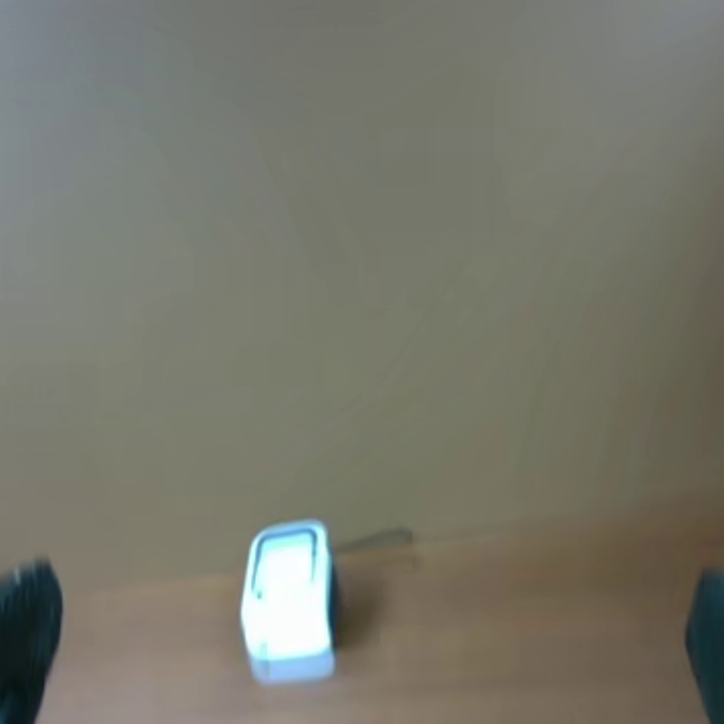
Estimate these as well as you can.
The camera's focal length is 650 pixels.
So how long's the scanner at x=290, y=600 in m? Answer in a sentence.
It measures roughly 0.169 metres.

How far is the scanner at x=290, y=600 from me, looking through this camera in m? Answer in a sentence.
The scanner at x=290, y=600 sits about 0.673 metres away.

